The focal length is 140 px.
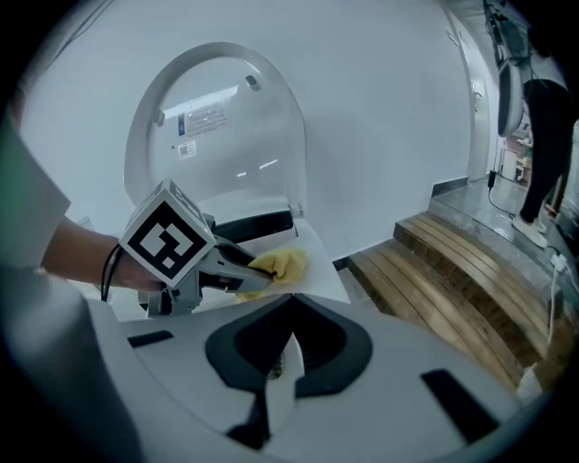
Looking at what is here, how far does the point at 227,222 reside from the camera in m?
0.273

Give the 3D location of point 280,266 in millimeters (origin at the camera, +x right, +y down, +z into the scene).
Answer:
(-15, 53, 191)

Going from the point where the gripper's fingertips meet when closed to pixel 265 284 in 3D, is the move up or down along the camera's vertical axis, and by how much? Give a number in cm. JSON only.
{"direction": "down", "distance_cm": 3.1}

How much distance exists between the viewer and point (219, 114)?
0.247 m

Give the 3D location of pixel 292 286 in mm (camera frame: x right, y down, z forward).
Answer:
(2, 89, 204)

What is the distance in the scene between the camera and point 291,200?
1.038ft

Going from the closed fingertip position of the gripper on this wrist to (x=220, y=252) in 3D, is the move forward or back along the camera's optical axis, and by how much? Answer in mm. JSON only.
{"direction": "forward", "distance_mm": 60}

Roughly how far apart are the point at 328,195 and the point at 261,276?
0.438 m

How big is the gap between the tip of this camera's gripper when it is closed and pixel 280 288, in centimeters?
10.5

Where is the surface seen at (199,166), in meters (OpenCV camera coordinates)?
(-0.220, -0.149, 0.274)

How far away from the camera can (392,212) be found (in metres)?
0.645

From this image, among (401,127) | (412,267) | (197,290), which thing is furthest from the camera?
(412,267)

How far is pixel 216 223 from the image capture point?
0.899 ft

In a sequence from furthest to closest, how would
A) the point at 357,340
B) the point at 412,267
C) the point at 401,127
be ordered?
1. the point at 412,267
2. the point at 401,127
3. the point at 357,340

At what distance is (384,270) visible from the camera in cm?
56.4

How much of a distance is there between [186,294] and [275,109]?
1.250 ft

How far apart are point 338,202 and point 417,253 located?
53.0 centimetres

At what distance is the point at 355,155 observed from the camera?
1.537 feet

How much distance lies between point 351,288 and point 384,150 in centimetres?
67.1

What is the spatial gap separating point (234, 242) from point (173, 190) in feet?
0.552

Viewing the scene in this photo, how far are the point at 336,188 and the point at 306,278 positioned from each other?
41.9cm

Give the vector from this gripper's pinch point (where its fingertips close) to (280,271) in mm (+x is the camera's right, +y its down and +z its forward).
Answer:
(-10, 9, 85)

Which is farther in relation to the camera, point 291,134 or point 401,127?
point 401,127

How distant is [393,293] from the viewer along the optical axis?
462 millimetres

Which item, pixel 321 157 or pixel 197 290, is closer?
pixel 197 290

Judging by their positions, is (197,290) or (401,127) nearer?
(197,290)

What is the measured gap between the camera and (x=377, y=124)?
0.417m
